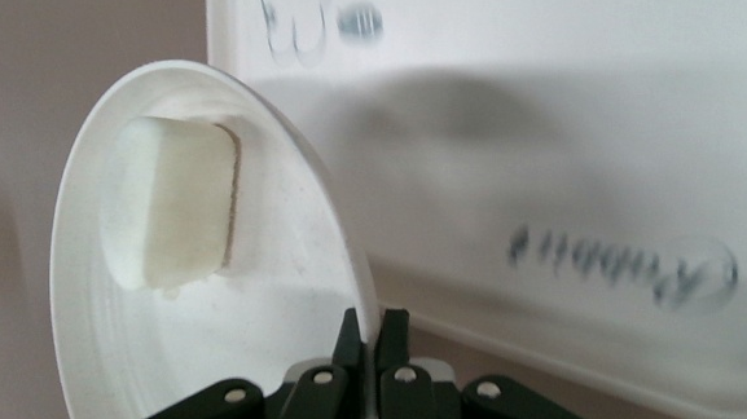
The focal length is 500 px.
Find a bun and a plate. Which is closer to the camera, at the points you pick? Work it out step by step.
Bun: at (167, 198), depth ≈ 18.4 cm
Plate: at (187, 361), depth ≈ 21.9 cm
Compare the depths: 18.4 < 21.9
Closer to the camera: bun
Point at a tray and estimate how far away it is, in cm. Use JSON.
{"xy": [549, 36], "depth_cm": 20.4}
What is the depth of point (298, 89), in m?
0.277
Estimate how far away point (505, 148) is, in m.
0.221
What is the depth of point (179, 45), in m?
0.331
